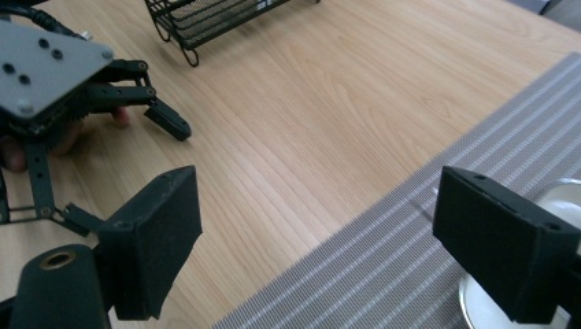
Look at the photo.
estimated 3D distance, the surface at <103, 126> to the surface at <466, 241> (inches): 12.3
depth to the surface at <103, 126> (inches): 11.2
depth to the surface at <163, 119> (inches): 10.0
far object the surface at <396, 263> vs the surface at <441, 76>: surface at <441, 76>
depth at the surface at <466, 241> (inches): 3.3
proximity winner the surface at <456, 67> vs the surface at <463, 259>: surface at <463, 259>
